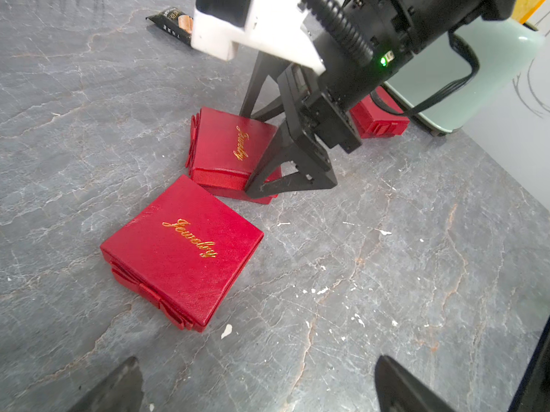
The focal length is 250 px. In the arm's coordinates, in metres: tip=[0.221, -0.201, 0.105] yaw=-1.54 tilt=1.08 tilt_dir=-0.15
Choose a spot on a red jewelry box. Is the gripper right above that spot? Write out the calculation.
Red jewelry box: pixel (179, 253)
Where the gripper would land: (211, 381)
Error right in the image: about -0.036 m
Error up in the image: about 0.070 m
Image right, in the arm's axes = (cos(yaw), sin(yaw)) = (cos(-1.54), sin(-1.54)) = (0.031, -1.000)
Image up, in the arm's axes = (-sin(yaw), cos(yaw)) = (1.000, 0.031)
Move = error right * image right + error up * image up = -0.036 * (0.031, -1.000) + 0.070 * (1.000, 0.031) = (0.069, 0.038) m
Target = tip + move = (0.221, -0.201) + (0.069, 0.038) = (0.290, -0.163) m
Length of the move = sqrt(0.069^2 + 0.038^2) = 0.079 m
Lined up (within 0.02 m)? 0.079 >= 0.02, so no
